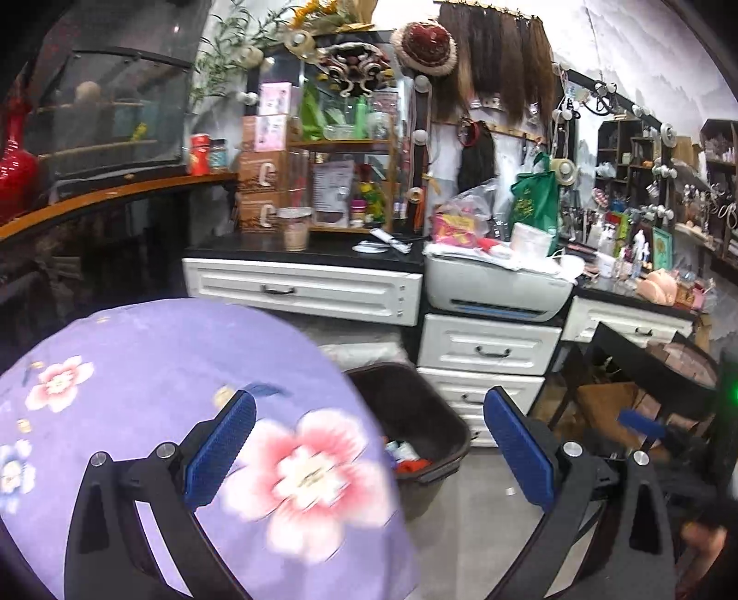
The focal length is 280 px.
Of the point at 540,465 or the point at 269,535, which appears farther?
the point at 269,535

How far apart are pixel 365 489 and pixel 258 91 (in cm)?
131.1

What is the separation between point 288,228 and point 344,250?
0.548ft

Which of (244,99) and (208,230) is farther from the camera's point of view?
(208,230)

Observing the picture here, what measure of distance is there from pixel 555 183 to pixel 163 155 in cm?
141.3

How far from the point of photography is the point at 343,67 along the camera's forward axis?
2.264ft

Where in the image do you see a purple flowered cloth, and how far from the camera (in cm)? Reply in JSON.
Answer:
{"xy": [161, 415], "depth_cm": 24.3}

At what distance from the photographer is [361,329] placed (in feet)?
3.026

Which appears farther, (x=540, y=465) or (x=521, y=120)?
(x=521, y=120)

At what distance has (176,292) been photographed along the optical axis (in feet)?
4.158

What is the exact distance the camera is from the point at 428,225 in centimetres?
99.3

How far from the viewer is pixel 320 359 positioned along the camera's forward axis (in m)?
0.376

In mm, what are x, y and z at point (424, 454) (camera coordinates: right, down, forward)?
(128, 340, 600)

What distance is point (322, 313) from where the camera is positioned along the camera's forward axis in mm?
793

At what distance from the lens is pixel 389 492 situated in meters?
0.207

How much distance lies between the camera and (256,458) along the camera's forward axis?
0.223 m

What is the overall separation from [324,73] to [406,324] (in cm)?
91.2

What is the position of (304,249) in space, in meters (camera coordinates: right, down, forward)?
(-0.184, -0.171, 0.770)
